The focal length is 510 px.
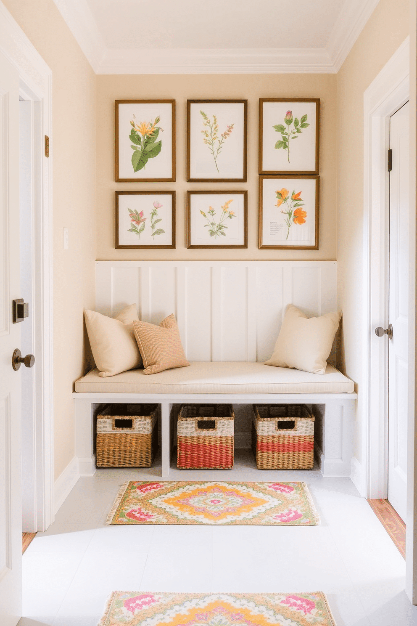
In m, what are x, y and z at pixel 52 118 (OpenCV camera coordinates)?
(-0.75, -0.94, 2.46)

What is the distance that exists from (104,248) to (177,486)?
1.67 metres

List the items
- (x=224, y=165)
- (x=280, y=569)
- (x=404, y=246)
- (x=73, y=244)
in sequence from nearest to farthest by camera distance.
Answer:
(x=280, y=569)
(x=404, y=246)
(x=73, y=244)
(x=224, y=165)

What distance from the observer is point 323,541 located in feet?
7.50

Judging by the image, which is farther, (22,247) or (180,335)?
(180,335)

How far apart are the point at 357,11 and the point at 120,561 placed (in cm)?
291

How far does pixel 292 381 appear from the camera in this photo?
299cm

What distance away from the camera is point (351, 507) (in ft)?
8.64

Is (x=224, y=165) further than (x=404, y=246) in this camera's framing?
Yes

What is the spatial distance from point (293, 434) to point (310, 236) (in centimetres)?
134

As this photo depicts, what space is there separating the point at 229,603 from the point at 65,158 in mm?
2237

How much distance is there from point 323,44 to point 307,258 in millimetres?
1365

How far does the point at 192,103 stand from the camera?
136 inches

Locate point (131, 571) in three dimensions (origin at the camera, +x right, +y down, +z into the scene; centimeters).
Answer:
(-31, 103, 204)

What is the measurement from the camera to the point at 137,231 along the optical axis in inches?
139

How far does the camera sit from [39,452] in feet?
7.75

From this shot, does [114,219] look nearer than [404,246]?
No

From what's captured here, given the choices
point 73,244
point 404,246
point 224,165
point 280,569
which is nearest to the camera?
point 280,569

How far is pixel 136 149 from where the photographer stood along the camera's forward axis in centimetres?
349

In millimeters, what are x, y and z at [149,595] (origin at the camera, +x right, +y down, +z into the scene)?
(-215, 1034, 1872)

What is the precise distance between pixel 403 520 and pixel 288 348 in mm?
1202

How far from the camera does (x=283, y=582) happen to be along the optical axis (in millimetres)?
1957

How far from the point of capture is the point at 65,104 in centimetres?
272
